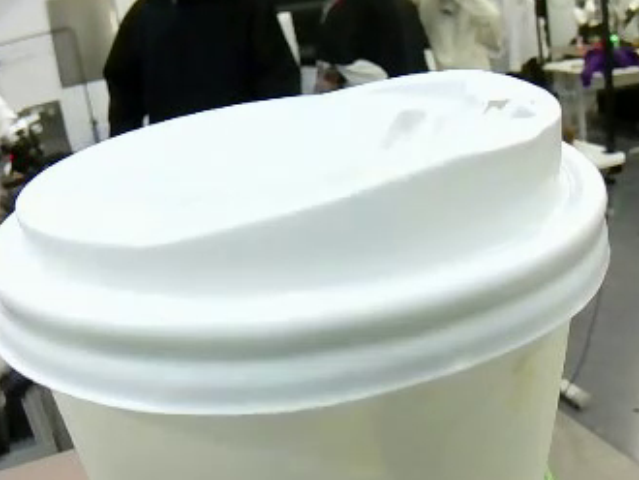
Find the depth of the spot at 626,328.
~2.8 m

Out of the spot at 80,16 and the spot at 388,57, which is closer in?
The spot at 388,57

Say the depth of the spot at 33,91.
~5.9 m

